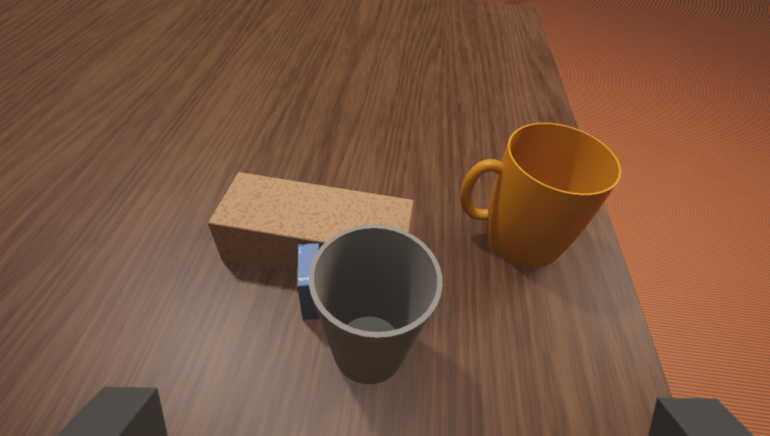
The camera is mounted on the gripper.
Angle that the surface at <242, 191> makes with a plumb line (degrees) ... 90
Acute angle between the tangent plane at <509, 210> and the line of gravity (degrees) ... 2
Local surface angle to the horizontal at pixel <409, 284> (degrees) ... 83
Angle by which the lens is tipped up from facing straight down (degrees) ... 42
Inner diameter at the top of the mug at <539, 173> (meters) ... 0.085
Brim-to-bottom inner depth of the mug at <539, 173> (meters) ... 0.094
